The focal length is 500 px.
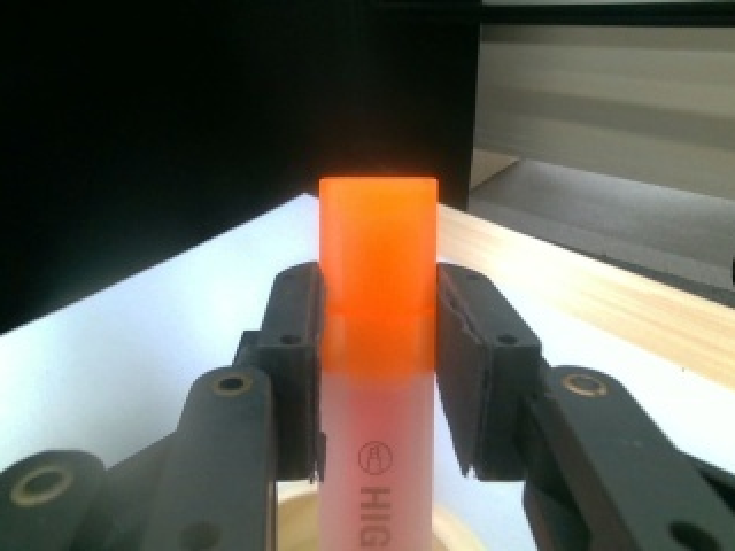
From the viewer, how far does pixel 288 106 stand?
876 millimetres

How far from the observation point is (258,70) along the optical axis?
81.2 cm

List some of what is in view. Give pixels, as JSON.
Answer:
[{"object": "cap", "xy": [377, 246]}]

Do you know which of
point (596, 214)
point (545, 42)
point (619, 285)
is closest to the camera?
point (619, 285)

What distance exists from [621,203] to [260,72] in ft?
4.40

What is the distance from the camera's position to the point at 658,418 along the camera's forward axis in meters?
0.28

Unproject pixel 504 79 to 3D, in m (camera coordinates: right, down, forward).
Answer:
(0.408, -0.592, 1.529)

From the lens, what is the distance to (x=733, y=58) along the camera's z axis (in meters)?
1.16

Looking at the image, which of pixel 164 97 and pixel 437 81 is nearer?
pixel 164 97

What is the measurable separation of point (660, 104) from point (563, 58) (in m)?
0.27

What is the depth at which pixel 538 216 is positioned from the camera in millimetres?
1694

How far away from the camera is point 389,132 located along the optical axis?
1.07 meters

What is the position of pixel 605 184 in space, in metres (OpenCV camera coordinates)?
(0.828, -0.319, 1.805)

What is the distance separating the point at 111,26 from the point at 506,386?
76.2 cm

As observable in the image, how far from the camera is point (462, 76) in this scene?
1185 mm

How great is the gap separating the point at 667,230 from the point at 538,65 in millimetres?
620

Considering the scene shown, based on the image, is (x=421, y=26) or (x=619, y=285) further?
(x=421, y=26)

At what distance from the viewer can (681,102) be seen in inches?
49.72
